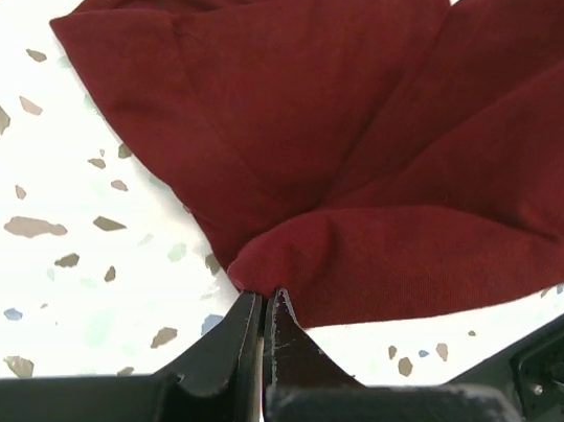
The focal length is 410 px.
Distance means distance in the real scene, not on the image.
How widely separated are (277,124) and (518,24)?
0.148 m

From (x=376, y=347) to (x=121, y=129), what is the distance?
0.815 ft

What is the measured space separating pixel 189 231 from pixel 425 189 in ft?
0.484

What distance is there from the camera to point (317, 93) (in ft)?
0.926

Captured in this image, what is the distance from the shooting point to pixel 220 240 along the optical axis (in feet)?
0.865

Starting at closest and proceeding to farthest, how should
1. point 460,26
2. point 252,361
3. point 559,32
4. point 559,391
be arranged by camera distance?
point 252,361 → point 559,32 → point 460,26 → point 559,391

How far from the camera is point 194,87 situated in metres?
0.255

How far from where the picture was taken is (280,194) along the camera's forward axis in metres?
0.278

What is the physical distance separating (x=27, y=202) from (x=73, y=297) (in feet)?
0.201

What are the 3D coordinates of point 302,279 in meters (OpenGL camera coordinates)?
(0.008, -0.025, -0.151)

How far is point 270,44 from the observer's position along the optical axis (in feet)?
0.886

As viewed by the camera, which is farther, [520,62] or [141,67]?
[141,67]

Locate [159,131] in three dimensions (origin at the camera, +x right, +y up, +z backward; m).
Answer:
(-0.073, 0.048, -0.247)

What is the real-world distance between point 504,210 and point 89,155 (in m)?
0.224

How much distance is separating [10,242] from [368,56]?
25.8cm

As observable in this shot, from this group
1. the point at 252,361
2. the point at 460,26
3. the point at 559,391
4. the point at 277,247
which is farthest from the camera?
the point at 559,391

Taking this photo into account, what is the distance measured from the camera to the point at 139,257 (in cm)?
25.6

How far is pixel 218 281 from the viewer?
0.904 feet

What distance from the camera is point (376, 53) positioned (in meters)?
0.294

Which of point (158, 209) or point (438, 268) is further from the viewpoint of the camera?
point (158, 209)

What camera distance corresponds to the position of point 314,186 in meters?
0.285

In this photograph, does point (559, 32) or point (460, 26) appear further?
point (460, 26)

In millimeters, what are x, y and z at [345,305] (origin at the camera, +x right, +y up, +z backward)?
(25, -37, -156)
